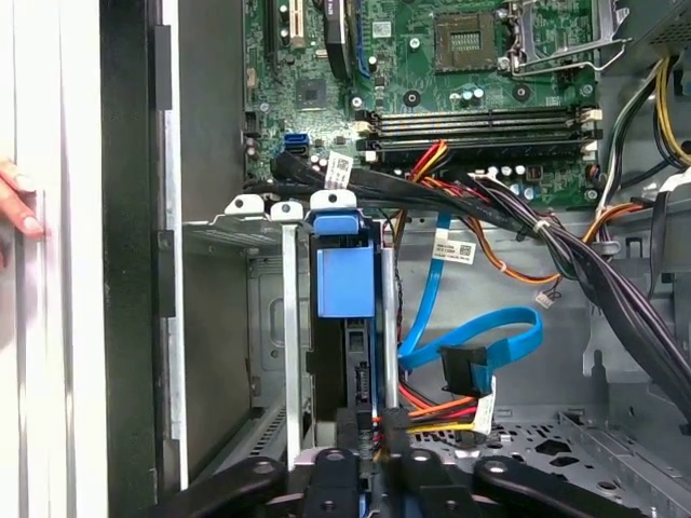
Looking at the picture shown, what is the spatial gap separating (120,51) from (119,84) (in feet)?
0.040

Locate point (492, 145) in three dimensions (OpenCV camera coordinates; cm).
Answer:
(9.3, -7.3, 26.4)

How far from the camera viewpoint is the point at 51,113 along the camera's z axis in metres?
0.342

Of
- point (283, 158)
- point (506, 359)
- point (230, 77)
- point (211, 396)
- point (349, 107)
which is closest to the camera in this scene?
point (506, 359)

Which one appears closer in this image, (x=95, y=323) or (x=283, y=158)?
(x=283, y=158)

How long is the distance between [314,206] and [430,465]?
95 mm

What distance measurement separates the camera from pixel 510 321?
19.6cm

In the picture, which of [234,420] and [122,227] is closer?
[122,227]

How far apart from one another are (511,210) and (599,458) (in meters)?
0.146

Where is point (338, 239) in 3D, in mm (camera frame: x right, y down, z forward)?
(-2, -9, 164)

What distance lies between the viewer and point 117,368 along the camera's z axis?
0.149 m

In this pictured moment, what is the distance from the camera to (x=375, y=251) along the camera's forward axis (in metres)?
0.167

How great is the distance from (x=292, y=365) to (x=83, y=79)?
0.319 m

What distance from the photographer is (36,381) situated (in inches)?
13.36

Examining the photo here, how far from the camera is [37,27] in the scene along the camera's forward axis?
345mm

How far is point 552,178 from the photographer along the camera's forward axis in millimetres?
290

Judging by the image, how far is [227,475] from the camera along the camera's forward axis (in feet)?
0.337

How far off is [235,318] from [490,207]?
17.3cm

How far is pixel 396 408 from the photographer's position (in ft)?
0.525

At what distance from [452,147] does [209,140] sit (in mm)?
145

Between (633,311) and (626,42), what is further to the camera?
(626,42)

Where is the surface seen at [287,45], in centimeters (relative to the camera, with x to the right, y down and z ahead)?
(-4.0, -15.7, 30.6)

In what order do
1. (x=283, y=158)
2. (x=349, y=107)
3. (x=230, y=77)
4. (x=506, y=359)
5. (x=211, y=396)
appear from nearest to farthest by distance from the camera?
(x=506, y=359) < (x=211, y=396) < (x=283, y=158) < (x=230, y=77) < (x=349, y=107)
